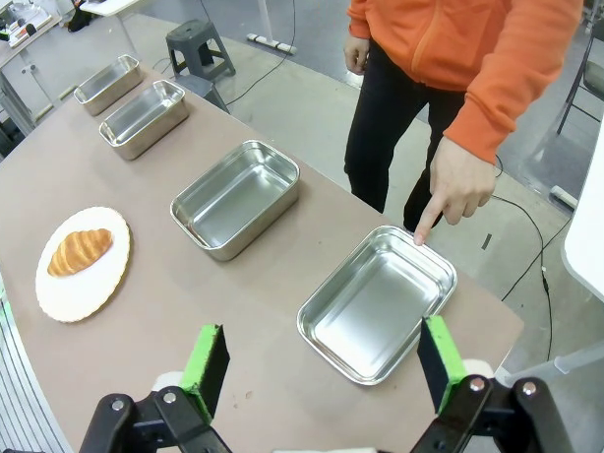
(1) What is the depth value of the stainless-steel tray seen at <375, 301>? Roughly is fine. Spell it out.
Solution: forty-five centimetres
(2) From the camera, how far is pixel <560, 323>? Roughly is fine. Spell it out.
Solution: one hundred sixteen centimetres
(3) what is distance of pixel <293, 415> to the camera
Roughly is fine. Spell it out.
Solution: thirty-nine centimetres
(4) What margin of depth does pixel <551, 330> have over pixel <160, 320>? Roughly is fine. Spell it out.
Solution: sixty-eight centimetres
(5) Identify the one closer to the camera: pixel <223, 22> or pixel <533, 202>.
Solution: pixel <533, 202>
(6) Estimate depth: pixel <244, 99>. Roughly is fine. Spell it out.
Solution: two hundred fourteen centimetres
